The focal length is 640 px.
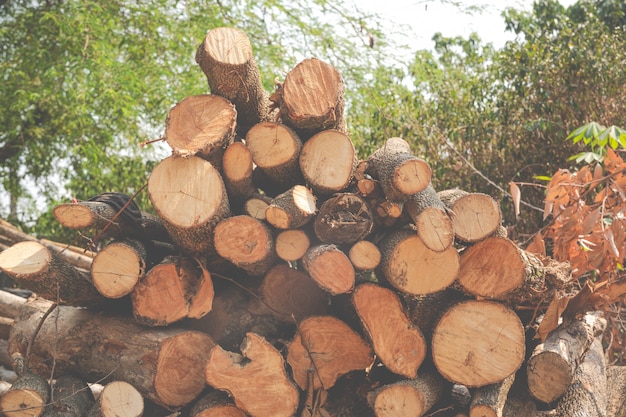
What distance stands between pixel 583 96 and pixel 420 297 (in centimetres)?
405

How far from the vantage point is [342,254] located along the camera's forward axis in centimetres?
229

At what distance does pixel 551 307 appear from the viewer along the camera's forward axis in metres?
2.66

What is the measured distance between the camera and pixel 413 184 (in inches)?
91.6

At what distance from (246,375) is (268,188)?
34.0 inches

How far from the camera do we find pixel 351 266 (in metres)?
2.30

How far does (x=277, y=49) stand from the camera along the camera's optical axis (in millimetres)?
7359

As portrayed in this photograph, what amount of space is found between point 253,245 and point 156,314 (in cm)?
50

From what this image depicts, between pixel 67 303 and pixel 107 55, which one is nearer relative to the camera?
pixel 67 303

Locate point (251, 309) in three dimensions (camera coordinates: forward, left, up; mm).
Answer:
(2703, 260, -427)

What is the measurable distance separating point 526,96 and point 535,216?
3.73 ft

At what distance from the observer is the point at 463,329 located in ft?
7.92

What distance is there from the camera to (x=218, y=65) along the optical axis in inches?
98.1

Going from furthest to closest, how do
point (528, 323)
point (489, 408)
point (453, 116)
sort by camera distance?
point (453, 116)
point (528, 323)
point (489, 408)

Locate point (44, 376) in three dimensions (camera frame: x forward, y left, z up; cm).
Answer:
(276, 116, -73)

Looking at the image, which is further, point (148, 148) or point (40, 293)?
point (148, 148)

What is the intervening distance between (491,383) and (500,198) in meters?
3.46

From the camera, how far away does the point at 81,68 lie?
22.1ft

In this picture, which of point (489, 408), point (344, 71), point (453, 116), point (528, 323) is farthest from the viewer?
point (344, 71)

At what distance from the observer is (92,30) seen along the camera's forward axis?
6.84 m

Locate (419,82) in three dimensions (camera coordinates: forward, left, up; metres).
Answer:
(7.25, -1.21, 1.43)

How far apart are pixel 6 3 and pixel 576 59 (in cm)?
648

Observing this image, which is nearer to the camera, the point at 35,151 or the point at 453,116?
the point at 453,116
